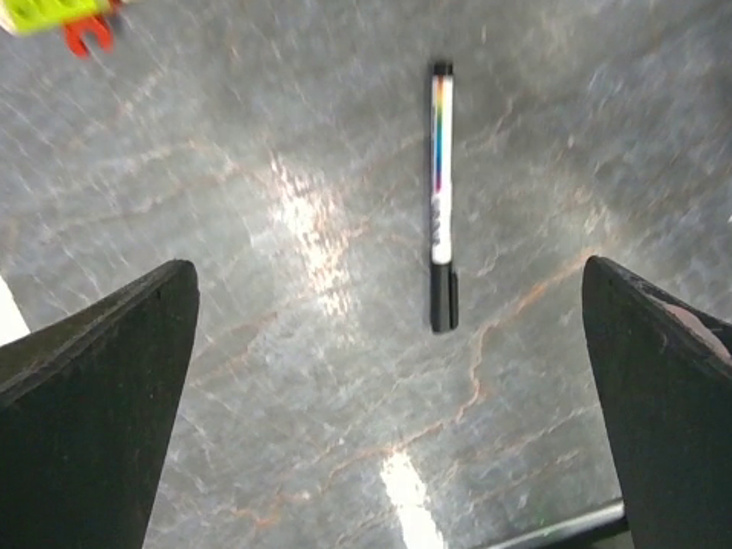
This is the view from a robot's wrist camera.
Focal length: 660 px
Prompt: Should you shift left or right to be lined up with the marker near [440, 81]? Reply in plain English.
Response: right

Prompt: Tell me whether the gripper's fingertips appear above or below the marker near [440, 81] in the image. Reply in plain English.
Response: In the image, the gripper's fingertips are below the marker near [440, 81].

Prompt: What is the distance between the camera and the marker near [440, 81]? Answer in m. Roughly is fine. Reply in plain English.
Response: About 0.32 m from the camera.

